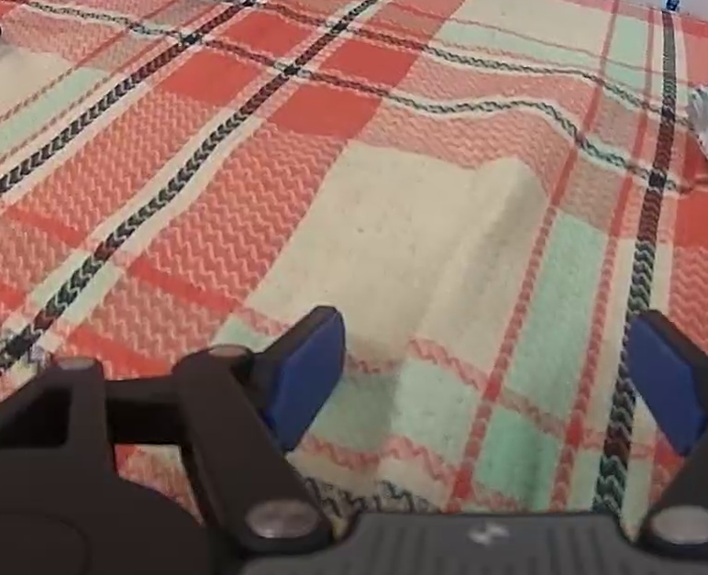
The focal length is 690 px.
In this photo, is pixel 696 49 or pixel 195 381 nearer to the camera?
pixel 195 381

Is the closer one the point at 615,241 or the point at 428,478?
the point at 428,478

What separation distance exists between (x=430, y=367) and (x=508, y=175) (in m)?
0.08

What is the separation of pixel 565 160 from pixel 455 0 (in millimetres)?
153

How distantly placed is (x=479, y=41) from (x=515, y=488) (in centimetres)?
21.8

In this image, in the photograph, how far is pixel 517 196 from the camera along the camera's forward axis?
0.20m

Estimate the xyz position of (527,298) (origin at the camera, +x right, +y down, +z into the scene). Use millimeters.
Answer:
(46, 3, 178)

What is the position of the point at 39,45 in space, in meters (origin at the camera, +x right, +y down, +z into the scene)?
(-0.139, -0.095, 0.260)

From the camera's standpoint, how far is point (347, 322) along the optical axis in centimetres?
16.8

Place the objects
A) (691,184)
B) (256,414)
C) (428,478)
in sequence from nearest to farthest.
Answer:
1. (256,414)
2. (428,478)
3. (691,184)

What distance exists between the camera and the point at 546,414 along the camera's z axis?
151 mm

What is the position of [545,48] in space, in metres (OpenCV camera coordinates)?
(0.086, -0.109, 0.290)

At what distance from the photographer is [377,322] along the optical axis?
0.17 meters

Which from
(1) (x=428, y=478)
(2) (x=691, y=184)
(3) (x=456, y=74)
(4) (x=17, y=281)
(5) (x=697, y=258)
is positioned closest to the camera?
(1) (x=428, y=478)

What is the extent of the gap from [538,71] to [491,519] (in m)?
0.24

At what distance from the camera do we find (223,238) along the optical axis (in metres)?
0.18

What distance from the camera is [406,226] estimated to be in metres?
0.19

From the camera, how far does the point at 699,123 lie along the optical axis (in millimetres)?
221

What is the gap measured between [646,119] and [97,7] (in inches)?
9.91

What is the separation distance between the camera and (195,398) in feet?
0.30

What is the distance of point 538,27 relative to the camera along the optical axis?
309mm

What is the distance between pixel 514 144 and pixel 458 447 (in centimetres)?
11.9

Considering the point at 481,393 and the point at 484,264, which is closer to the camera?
the point at 481,393
